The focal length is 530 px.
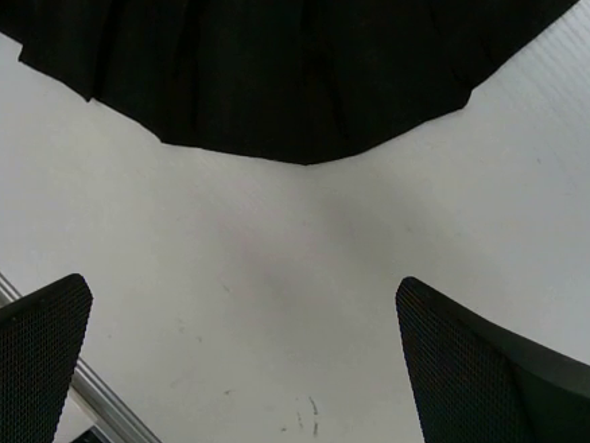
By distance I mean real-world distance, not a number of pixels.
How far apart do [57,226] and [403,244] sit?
0.871 ft

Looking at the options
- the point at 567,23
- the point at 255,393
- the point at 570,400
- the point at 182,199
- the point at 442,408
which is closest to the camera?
the point at 570,400

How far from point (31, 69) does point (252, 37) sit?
17.1 centimetres

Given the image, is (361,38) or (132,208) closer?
(361,38)

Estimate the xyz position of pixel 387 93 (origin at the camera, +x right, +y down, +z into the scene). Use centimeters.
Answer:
(5.4, -7.5, 31.3)

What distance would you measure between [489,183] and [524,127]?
0.04 metres

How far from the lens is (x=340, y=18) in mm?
304

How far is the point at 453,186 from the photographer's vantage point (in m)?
0.33

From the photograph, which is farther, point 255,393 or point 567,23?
point 255,393

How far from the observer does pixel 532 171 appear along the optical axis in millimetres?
320

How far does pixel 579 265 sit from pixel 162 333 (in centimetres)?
30.0

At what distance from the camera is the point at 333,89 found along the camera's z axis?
1.055 feet

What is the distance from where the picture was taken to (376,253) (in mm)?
357

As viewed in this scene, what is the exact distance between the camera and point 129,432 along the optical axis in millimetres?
461

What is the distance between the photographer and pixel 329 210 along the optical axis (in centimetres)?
35.5

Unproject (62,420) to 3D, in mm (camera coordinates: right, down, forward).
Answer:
(-213, 183, 466)

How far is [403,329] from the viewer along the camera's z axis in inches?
5.82

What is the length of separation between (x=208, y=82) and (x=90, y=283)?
0.19 meters

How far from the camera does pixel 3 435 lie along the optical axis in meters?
0.10

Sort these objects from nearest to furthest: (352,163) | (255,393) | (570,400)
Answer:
(570,400) → (352,163) → (255,393)

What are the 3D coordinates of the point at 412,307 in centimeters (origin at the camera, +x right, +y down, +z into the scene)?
(3.0, 2.2, 13.9)

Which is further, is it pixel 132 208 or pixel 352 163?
pixel 132 208
